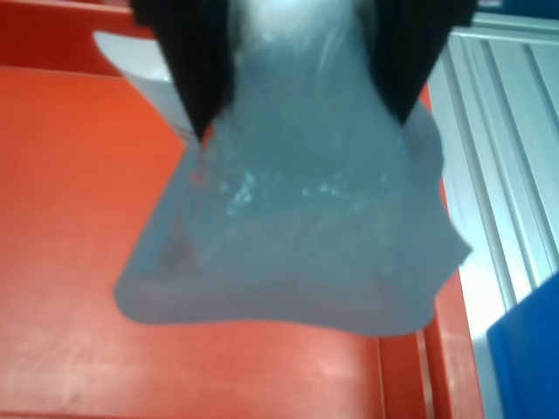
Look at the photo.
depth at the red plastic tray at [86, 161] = 364 mm
